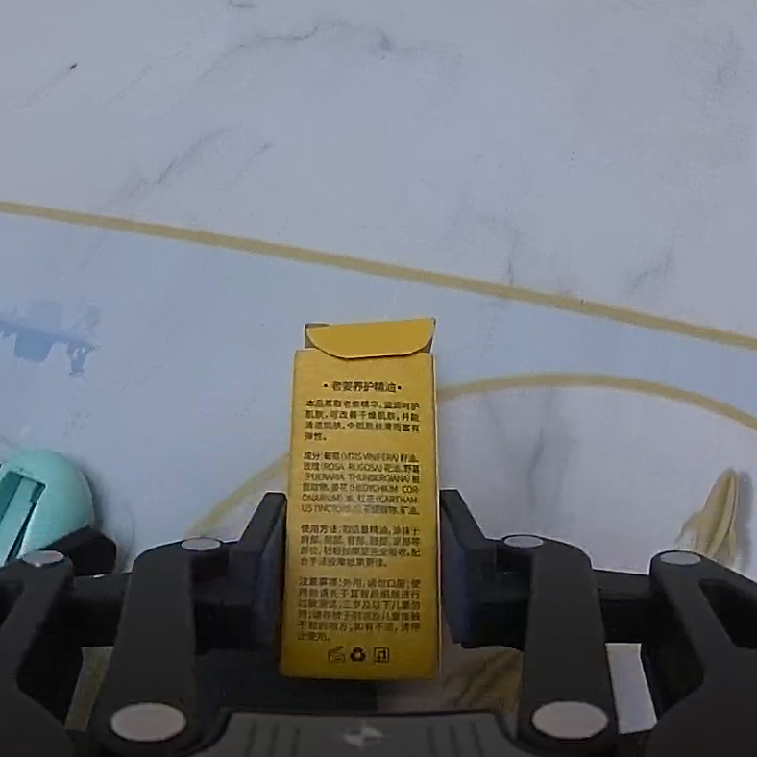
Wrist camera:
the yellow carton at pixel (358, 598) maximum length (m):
0.068
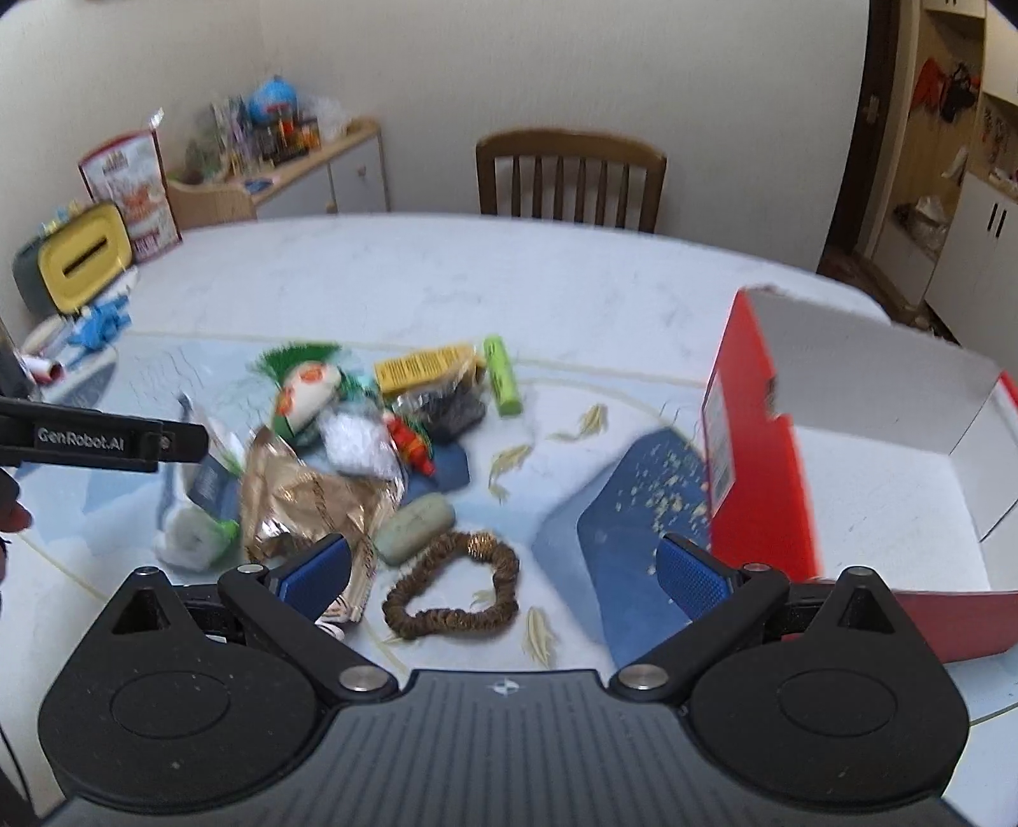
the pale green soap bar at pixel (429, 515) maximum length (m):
0.052
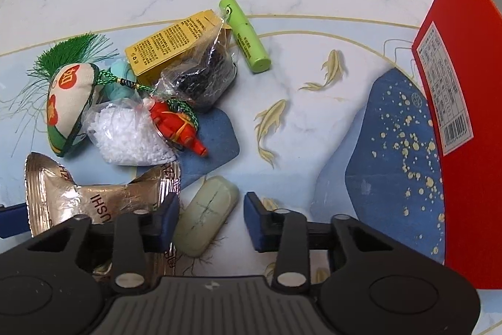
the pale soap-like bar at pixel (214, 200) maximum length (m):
0.053
